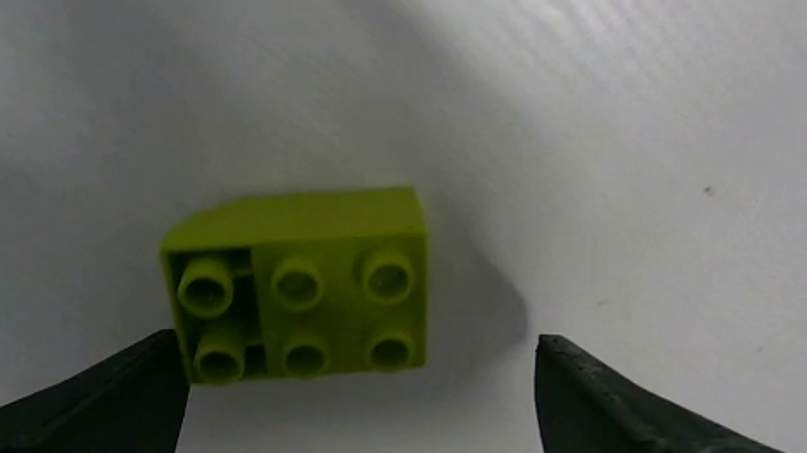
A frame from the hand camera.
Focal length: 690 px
**How far away from the fingertips is the lime green lego at (288, 286), in inches? Answer in JSON.**
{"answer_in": 1.3}

